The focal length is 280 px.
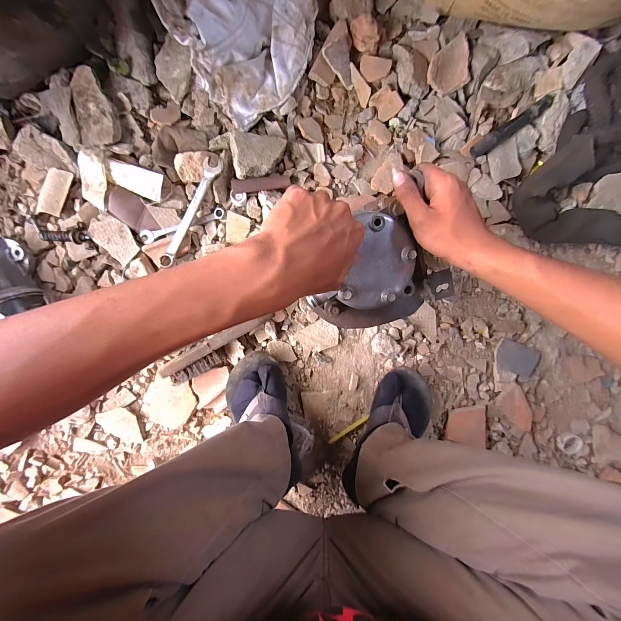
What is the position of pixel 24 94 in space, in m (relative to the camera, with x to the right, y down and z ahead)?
(-0.472, -0.356, 0.457)

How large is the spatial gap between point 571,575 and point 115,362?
32.3 centimetres

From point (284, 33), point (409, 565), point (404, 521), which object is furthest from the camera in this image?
point (284, 33)

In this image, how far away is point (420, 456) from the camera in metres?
0.36

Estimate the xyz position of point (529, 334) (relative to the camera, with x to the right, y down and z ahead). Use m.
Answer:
(0.414, 0.044, 0.522)

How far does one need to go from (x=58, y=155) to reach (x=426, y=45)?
25.79 inches

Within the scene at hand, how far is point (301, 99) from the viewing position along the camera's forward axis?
495 mm

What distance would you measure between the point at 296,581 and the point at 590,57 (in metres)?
0.84

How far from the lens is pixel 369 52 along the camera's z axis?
18.79 inches

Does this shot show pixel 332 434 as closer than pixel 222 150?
No

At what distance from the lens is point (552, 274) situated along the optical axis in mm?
238

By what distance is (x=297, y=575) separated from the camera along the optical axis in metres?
0.32

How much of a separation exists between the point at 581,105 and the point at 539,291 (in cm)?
46.7

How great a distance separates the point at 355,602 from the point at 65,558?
0.955 feet

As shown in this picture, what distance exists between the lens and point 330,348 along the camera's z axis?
0.54 m

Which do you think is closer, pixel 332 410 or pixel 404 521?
pixel 404 521

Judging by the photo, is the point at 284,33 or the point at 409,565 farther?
the point at 284,33

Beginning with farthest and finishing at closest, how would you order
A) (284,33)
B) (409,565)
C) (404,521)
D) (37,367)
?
(284,33) → (404,521) → (409,565) → (37,367)

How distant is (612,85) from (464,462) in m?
0.64

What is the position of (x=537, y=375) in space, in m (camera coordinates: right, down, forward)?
(0.447, 0.128, 0.543)

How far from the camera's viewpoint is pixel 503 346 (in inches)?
20.80

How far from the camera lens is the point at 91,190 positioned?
482 millimetres

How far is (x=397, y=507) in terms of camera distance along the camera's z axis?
37.0 centimetres
